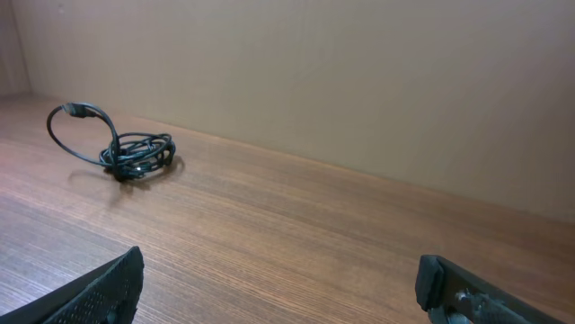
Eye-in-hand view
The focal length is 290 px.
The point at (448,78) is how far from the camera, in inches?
roughly 20.3 in

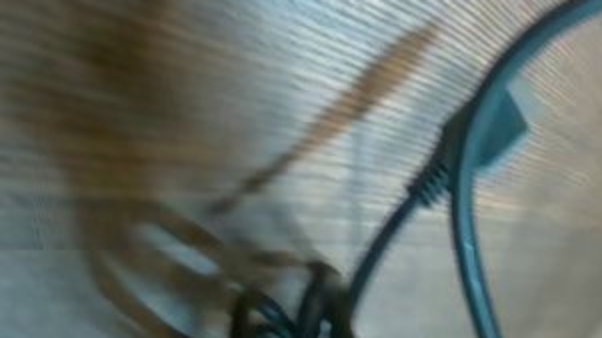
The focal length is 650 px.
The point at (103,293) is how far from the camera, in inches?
roughly 6.3 in

